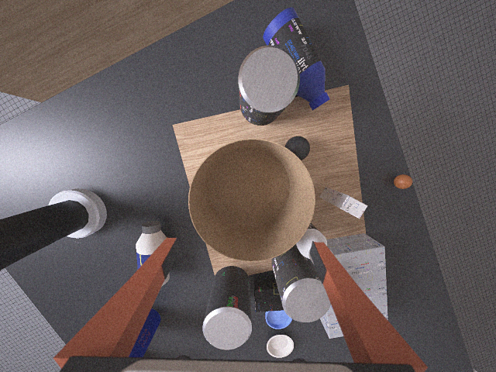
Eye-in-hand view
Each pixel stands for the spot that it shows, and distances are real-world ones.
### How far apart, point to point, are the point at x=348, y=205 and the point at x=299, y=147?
about 11.6 centimeters

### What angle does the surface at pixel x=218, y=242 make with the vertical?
about 1 deg

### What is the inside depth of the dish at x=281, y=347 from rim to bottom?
about 0.8 centimeters

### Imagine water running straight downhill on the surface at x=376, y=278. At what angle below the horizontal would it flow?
about 0 deg

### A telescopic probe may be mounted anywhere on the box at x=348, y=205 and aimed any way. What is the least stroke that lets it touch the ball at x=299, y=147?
about 7.4 centimeters

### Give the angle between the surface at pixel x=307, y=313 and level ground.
about 0 deg

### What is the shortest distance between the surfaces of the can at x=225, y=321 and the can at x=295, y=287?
about 5.2 centimeters

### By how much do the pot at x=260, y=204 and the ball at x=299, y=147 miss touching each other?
about 0.9 centimeters

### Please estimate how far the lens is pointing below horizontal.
about 80 deg

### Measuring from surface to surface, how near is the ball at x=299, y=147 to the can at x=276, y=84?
about 4.1 centimeters

